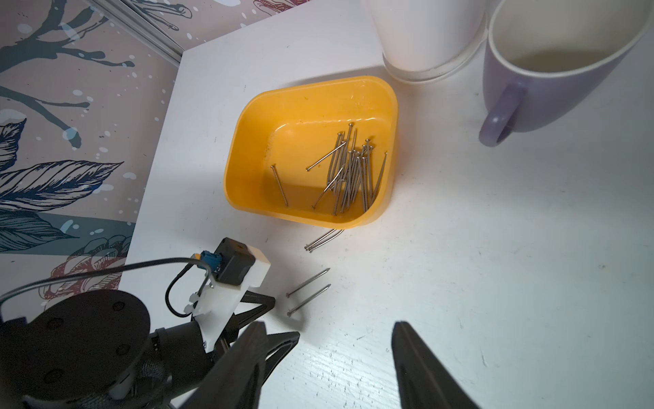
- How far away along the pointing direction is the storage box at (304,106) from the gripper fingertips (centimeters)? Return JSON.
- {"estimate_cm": 29.3}
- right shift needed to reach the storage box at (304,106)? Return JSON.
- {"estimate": false}
